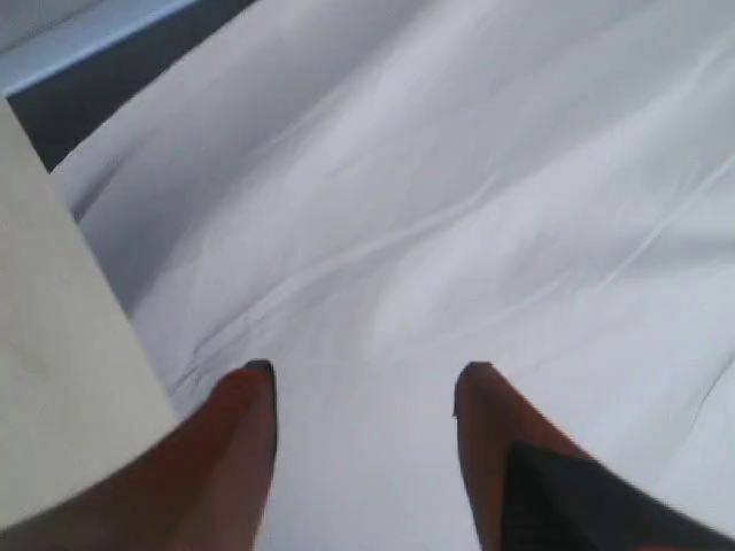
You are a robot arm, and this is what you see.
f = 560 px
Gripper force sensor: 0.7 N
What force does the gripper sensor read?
0.7 N

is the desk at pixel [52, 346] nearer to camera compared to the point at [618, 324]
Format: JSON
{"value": true}

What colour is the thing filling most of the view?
White

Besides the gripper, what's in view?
Wrinkled cloth and a pale flat surface

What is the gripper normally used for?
It is used to grasp and hold objects.

